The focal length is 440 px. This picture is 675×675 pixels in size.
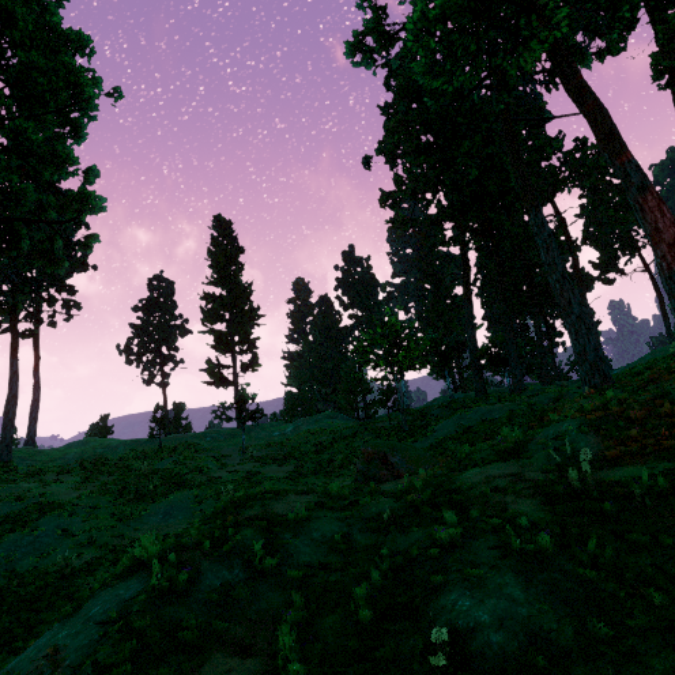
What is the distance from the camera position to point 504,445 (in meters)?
11.8

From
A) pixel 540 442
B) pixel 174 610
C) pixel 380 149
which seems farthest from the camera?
pixel 380 149

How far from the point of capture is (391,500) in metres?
9.92

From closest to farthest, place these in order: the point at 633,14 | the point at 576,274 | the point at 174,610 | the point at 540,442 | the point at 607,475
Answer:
the point at 174,610
the point at 607,475
the point at 540,442
the point at 633,14
the point at 576,274

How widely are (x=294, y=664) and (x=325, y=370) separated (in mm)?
55991

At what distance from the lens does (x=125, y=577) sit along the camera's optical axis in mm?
8513

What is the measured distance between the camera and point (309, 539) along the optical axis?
901 cm

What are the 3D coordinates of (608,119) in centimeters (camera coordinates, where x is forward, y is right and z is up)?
(991, 620, 502)

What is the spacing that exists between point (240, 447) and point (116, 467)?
9753mm

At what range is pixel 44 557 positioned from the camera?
56.6 ft

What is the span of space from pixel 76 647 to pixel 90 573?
9.01 meters

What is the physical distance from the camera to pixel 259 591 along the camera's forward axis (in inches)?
299

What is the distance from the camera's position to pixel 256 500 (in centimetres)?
1186

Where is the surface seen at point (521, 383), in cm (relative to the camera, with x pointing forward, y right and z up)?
(2901, 1192, -288)

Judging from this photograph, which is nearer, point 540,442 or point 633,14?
point 540,442

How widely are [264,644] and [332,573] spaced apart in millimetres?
1842

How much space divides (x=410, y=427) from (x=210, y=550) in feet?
74.0

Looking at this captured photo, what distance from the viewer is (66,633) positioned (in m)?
7.43

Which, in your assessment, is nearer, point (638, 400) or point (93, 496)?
point (638, 400)

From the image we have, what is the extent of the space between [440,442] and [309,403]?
40346mm

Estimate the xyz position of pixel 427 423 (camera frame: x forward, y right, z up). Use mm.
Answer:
(28275, 5686, -5404)

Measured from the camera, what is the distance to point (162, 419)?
35.2 m
